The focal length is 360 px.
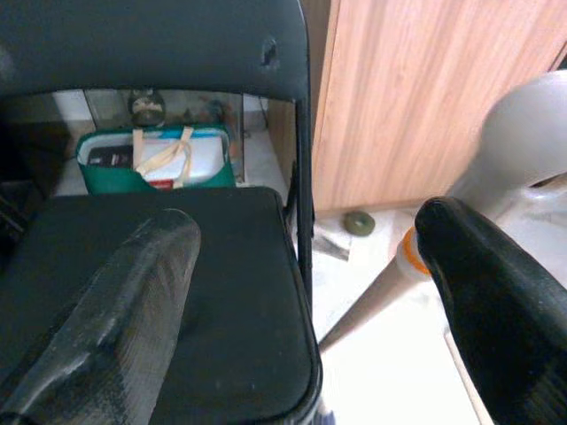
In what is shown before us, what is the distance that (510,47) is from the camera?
0.767m

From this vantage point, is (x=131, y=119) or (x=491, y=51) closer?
(x=491, y=51)

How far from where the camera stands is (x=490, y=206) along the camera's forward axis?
3.18 inches

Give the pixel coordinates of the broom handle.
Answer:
(381,282)

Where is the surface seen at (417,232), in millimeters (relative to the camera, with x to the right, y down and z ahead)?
(38, 6, 105)

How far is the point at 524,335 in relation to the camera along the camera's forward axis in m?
0.061

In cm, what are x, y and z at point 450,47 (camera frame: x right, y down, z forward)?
(33.6, -33.9, 73.7)

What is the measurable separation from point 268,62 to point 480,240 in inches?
16.12

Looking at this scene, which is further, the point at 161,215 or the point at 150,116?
the point at 150,116

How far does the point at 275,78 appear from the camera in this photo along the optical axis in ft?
1.457

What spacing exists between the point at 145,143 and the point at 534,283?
0.990 metres

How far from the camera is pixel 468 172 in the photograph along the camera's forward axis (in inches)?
3.24

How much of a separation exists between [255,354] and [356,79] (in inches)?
22.96

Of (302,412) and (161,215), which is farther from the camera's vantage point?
(302,412)

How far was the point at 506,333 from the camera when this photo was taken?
65mm

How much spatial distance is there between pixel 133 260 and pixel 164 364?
2.4 cm

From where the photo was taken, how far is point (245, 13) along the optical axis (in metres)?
0.412

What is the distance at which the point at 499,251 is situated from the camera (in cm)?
7.3
